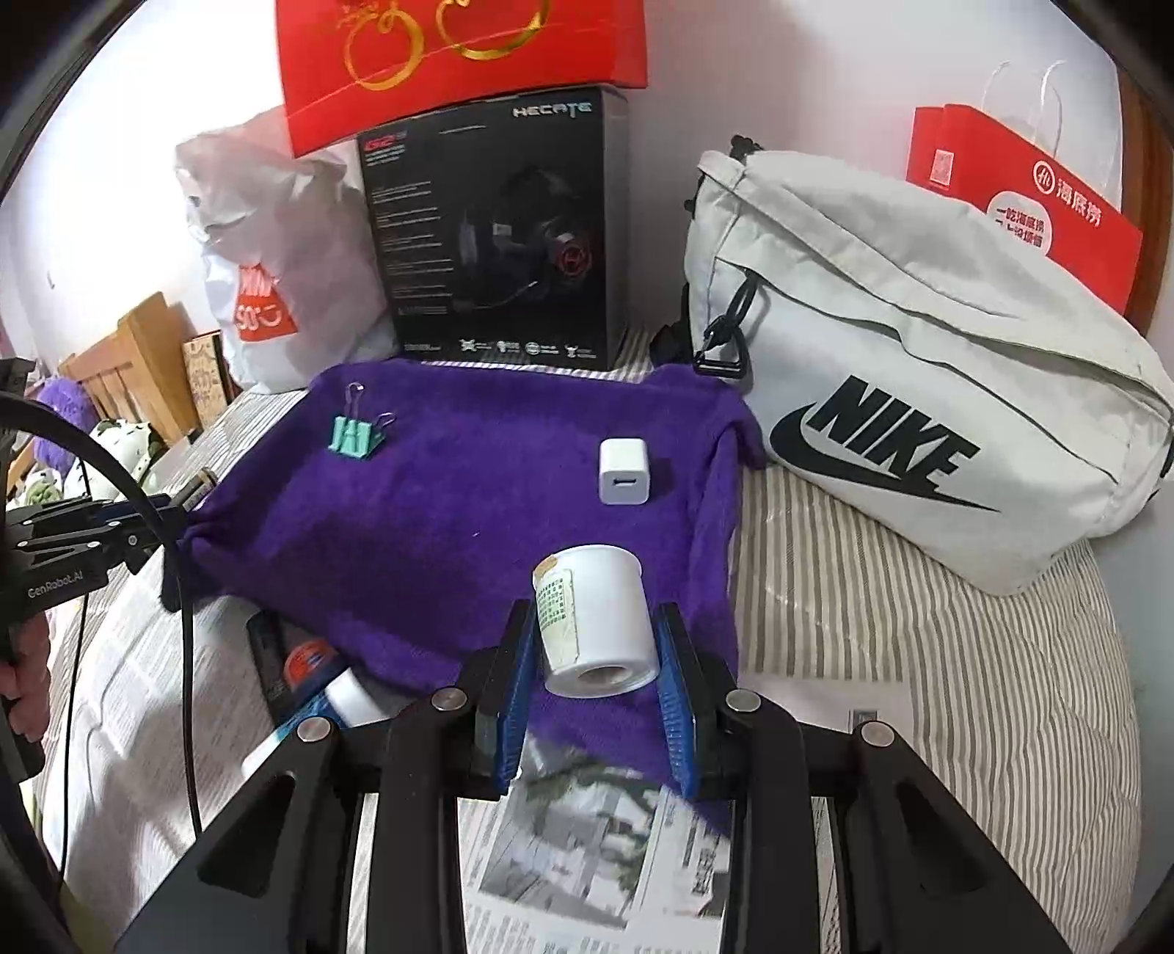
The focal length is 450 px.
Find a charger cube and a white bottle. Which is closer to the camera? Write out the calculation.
Charger cube: at (622, 470), depth ≈ 24.5 cm
White bottle: at (596, 624), depth ≈ 10.1 cm
Depths: 10.1 < 24.5
Closer to the camera: white bottle
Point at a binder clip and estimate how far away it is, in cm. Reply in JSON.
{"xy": [356, 434], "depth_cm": 29.8}
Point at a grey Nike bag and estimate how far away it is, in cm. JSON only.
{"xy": [918, 366], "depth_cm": 18.1}
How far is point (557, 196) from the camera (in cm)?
27.0
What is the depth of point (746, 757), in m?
0.06
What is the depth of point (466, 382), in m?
0.32
